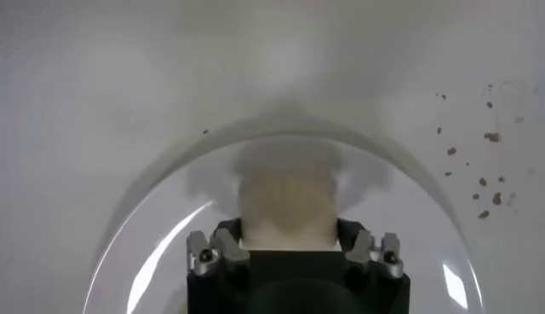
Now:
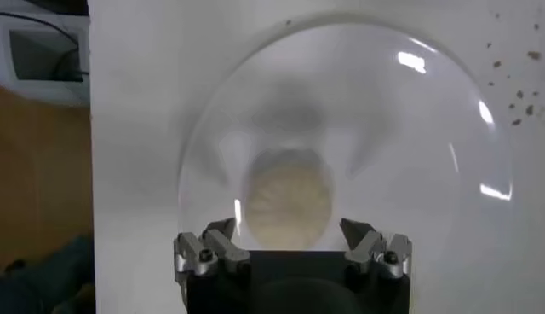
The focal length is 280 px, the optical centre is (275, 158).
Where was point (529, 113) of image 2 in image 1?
[496, 201]
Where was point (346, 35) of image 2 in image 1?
[267, 144]
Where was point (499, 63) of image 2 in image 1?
[454, 150]
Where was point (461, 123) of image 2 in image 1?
[416, 226]
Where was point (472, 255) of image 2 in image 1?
out of view
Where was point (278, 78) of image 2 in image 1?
[194, 198]
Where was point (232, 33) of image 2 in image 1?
[146, 146]
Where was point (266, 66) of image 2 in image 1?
[178, 187]
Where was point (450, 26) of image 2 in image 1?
[393, 115]
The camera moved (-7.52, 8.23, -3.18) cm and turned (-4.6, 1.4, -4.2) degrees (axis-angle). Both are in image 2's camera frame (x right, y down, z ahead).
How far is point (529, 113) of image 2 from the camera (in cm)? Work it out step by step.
Match in image 1: (496, 201)
Lens distortion: small
Without the rotation = (496, 201) rotated by (4.6, -1.4, 4.2) degrees = (480, 193)
Disparity in y = 193 - 113 = 80 px
Pixels from centre = 193 - 158 = 35 px
Depth = (focal length * move down - pixels from centre * move ahead) / disparity = (280 * 8.23 - 35 * (-3.18)) / 80 = (2304.4 - (-111.3)) / 80 = 2415.7 / 80 = 30.2 cm
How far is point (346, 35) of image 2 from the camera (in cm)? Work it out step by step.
Match in image 1: (267, 144)
Lens distortion: small
Without the rotation = (267, 144) rotated by (4.6, -1.4, 4.2) degrees = (262, 121)
Disparity in y = 121 - 35 = 86 px
Pixels from centre = 121 - 158 = -37 px
Depth = (focal length * move down - pixels from centre * move ahead) / disparity = (280 * 8.23 - (-37) * (-3.18)) / 86 = (2304.4 - 117.66) / 86 = 2186.74 / 86 = 25.4 cm
